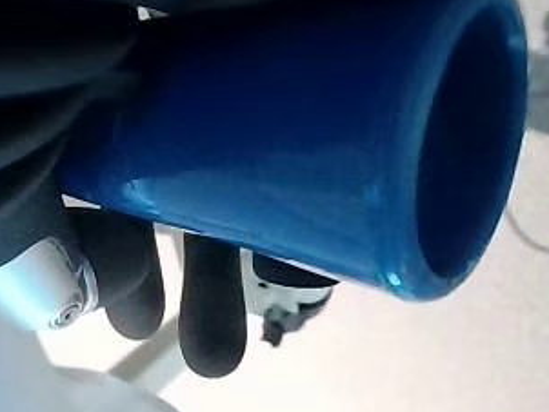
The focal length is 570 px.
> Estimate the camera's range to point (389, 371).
721 mm
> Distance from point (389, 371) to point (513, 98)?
692 mm
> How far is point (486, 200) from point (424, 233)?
9 mm
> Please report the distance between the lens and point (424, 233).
76 mm
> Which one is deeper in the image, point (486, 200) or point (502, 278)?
Point (502, 278)
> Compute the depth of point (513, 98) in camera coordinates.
77 mm
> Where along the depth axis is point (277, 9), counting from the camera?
69 mm
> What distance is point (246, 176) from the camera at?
65 mm
